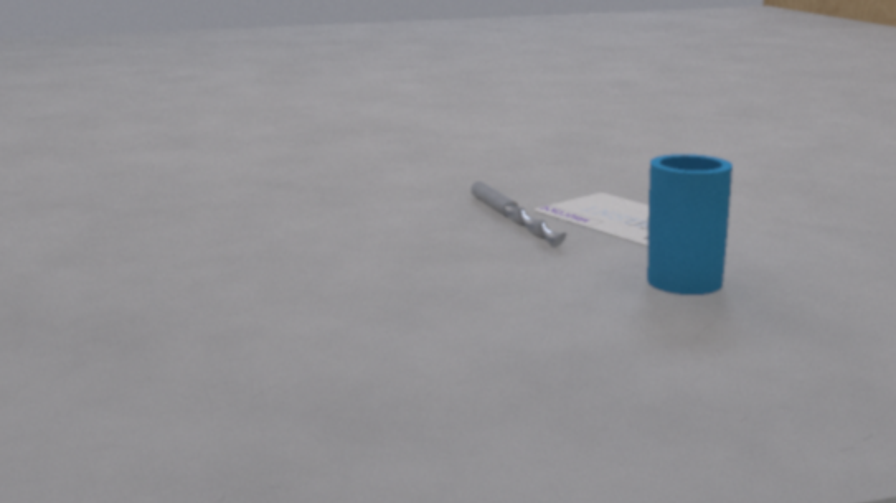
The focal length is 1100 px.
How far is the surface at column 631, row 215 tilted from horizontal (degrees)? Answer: 0°
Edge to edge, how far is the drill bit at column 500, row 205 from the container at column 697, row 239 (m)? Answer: 0.050 m
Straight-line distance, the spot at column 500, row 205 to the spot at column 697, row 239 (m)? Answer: 0.140 m
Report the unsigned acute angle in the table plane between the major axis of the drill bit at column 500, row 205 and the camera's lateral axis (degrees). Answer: 69°
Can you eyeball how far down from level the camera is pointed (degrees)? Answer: 18°
